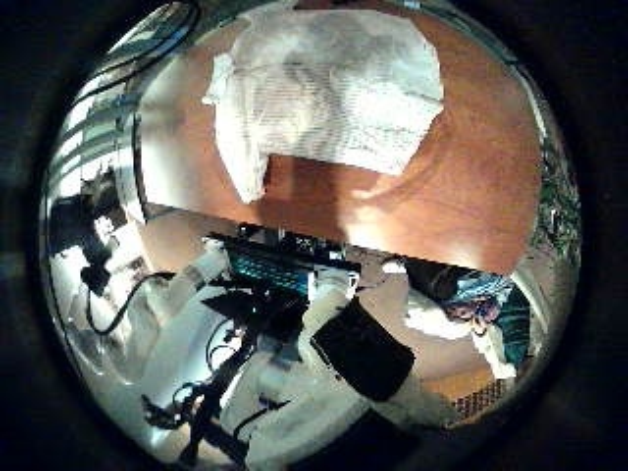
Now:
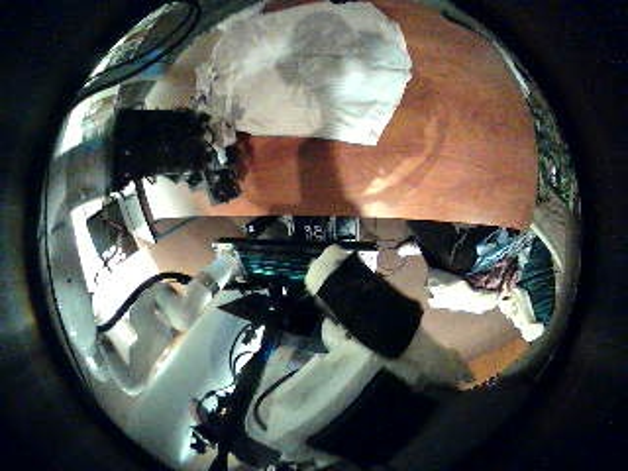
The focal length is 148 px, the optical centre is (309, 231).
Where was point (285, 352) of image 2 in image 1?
[263, 356]
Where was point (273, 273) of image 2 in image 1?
[259, 276]
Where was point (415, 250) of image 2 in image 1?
[399, 269]
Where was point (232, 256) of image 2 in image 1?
[221, 253]
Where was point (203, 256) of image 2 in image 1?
[189, 238]
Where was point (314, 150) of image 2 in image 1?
[317, 174]
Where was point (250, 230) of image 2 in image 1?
[241, 230]
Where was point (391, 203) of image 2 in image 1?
[381, 236]
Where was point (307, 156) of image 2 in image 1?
[309, 178]
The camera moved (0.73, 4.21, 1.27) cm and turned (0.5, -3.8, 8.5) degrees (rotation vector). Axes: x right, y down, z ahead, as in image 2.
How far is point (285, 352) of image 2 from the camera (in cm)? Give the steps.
In image 1: (263, 356)
Lens distortion: too large to triangulate
Depth by eye ≈ 21.5 cm
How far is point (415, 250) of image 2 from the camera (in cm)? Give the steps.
In image 1: (399, 269)
Lens distortion: too large to triangulate
Depth by eye ≈ 90.4 cm
